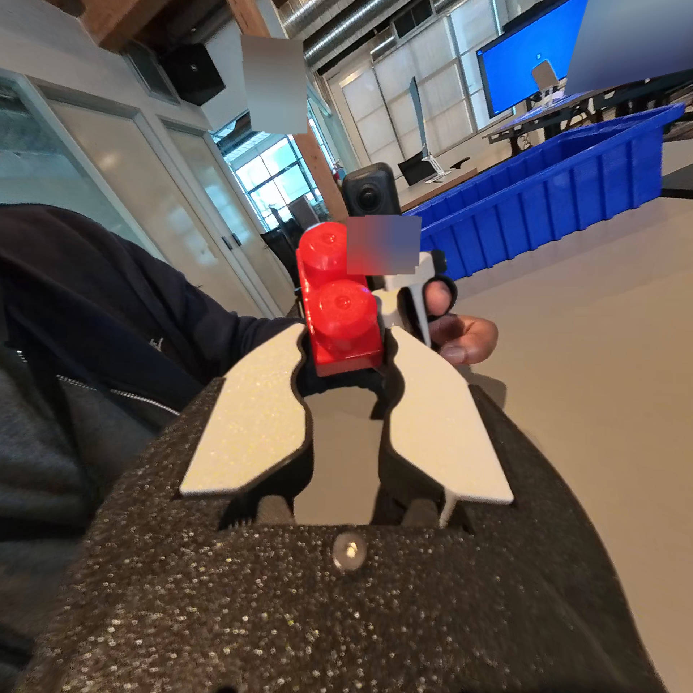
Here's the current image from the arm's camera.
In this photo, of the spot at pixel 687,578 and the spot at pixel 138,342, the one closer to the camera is the spot at pixel 687,578.
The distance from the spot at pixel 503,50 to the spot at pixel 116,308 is 5841 mm.
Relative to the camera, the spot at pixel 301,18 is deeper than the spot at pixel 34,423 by 3263 mm.
